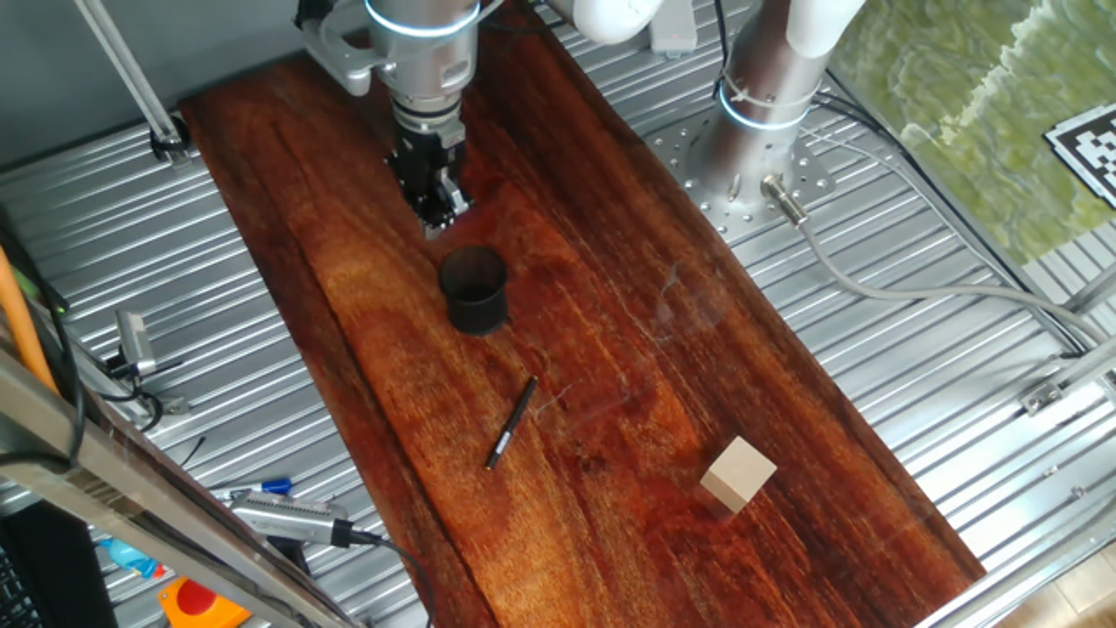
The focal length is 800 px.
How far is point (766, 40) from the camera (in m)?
0.969
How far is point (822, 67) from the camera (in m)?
1.003
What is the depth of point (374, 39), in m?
0.730
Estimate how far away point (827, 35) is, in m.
0.943
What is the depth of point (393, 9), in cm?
68.0
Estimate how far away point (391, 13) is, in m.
0.683
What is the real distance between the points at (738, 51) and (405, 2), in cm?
50.9
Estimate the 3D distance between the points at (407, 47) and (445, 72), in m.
0.042
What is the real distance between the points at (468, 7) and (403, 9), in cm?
5.8
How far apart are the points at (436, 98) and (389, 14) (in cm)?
9.3
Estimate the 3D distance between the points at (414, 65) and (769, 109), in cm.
52.1
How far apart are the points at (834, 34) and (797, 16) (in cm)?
7.6
